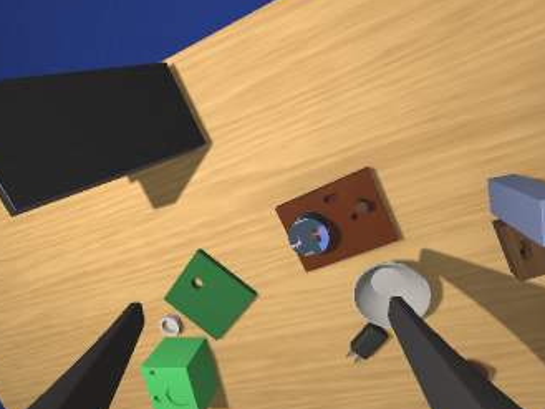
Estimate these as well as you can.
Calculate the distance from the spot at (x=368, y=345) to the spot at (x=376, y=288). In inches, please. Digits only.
3.0
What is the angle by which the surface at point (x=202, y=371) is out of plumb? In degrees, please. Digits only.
0
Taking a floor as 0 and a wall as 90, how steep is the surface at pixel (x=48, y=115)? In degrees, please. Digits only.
62
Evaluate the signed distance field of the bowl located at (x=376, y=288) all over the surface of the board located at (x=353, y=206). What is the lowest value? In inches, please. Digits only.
0.7
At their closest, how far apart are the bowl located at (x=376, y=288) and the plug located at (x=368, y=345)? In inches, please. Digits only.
1.0
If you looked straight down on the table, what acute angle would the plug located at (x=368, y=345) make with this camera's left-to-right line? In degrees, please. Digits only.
59
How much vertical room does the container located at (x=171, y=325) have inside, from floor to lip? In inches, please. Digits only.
0.4
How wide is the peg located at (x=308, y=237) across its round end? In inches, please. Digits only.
1.8
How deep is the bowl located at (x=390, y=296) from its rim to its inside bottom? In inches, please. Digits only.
1.4
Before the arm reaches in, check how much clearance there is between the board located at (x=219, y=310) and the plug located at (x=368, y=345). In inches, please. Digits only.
5.7
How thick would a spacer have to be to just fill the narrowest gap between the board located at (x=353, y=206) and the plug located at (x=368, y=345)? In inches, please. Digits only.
3.9
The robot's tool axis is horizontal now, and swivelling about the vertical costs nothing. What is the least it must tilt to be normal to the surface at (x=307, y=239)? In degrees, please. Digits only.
90
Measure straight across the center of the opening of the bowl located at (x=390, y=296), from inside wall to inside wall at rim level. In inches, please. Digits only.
3.2
